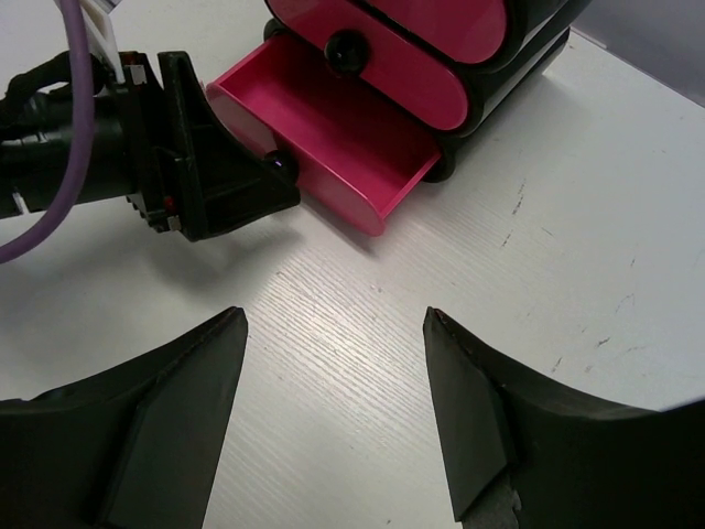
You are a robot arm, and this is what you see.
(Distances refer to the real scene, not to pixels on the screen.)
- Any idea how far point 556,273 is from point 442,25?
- 8.3 inches
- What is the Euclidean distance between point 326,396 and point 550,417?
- 9.8 inches
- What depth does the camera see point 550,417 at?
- 2.4 inches
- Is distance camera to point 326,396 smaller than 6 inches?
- No
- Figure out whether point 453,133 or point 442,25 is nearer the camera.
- Point 442,25
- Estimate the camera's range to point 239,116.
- 13.2 inches
